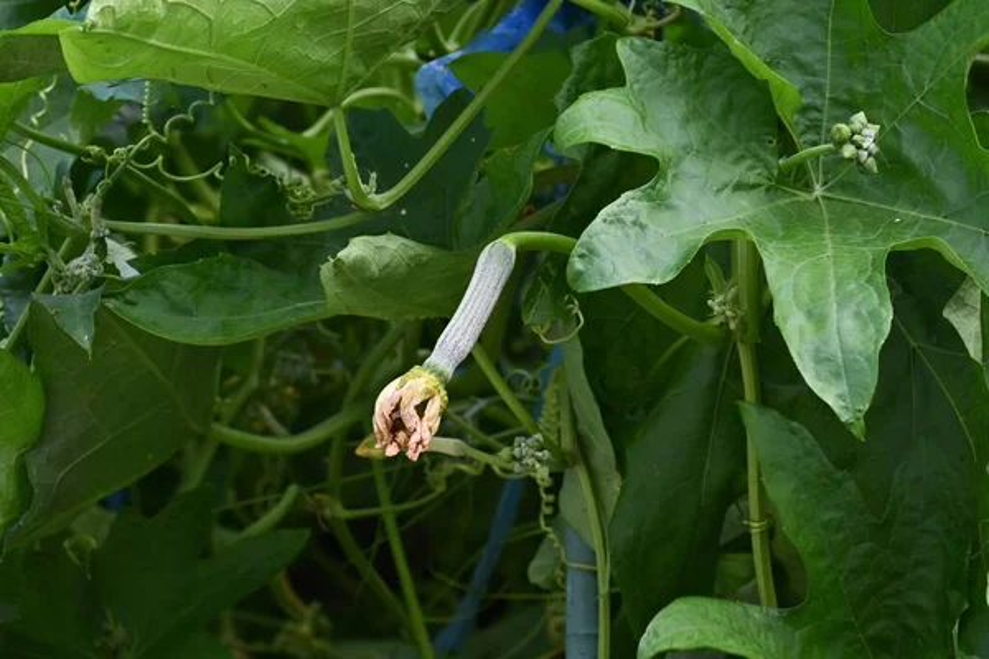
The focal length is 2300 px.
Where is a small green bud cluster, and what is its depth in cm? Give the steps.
Position in the image: (857, 140)
Edge pixels: (848, 122), (876, 172)
Size in the image = sqrt((876 - 848)**2 + (172 - 122)**2) = 57 px
Real size ~ 3.2 cm
Depth = focal length * real size / size in the image = 2300 * 3.2 / 57 = 129.1 cm
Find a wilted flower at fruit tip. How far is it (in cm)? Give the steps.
Position in the image: (409, 412)
Edge pixels: (389, 457), (429, 371)
Size in the image = sqrt((429 - 389)**2 + (457 - 371)**2) = 95 px
Real size ~ 4.8 cm
Depth = focal length * real size / size in the image = 2300 * 4.8 / 95 = 116.2 cm
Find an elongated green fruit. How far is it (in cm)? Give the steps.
Position in the image: (472, 310)
Edge pixels: (437, 376), (506, 244)
Size in the image = sqrt((506 - 437)**2 + (376 - 244)**2) = 149 px
Real size ~ 7.8 cm
Depth = focal length * real size / size in the image = 2300 * 7.8 / 149 = 120.4 cm
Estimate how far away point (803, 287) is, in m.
1.226
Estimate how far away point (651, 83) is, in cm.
132.1
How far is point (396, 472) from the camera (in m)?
1.811
